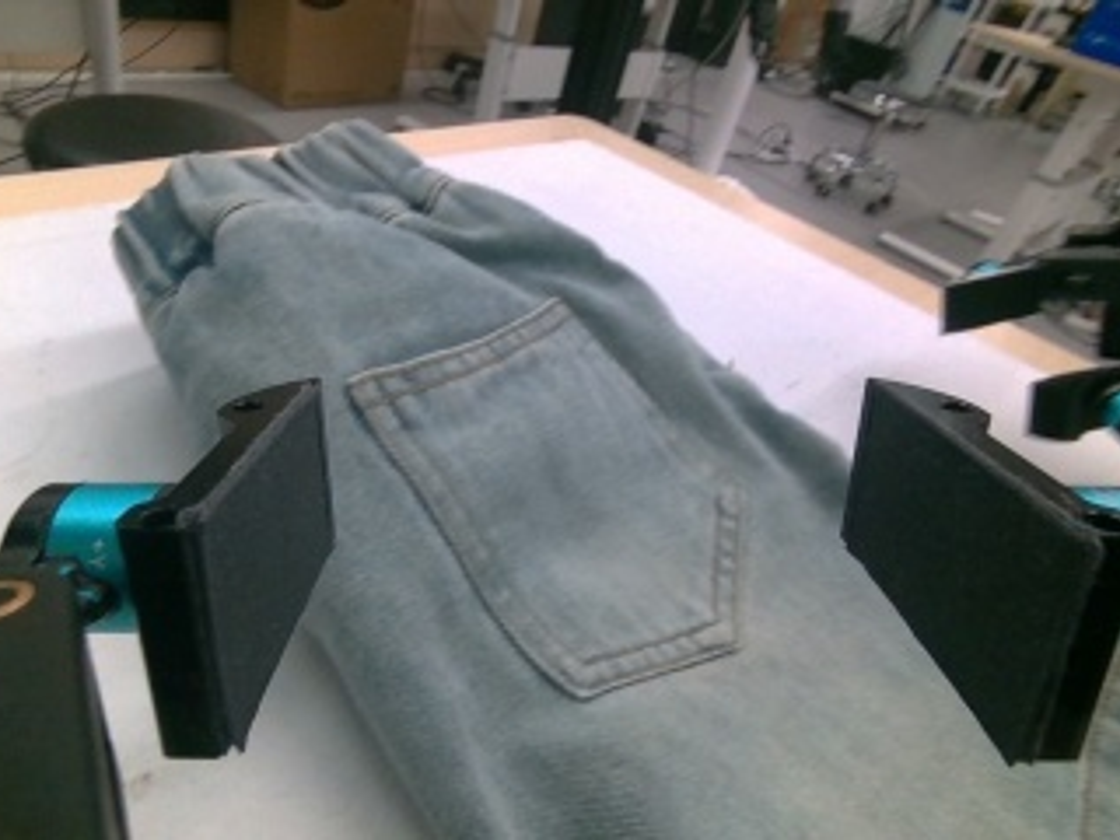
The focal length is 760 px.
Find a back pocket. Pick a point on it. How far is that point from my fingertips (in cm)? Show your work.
Where the fingertips would meet: at (586, 469), depth ≈ 11.4 cm
Back pocket: at (586, 516), depth ≈ 21.3 cm
Forward = object depth − fingertip depth = 21.3 − 11.4 = 9.9 cm
Right of the fingertips ≈ 0.8 cm
Down from the fingertips ≈ 2.0 cm
Distance = √(forward² + right² + down²) = √(9.9² + 0.8² + 2.0²) = 10.1 cm
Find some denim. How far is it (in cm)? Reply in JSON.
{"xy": [631, 663], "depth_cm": 19.4}
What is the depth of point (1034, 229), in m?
2.476
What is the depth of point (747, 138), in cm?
319.6
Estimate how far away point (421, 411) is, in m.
0.192
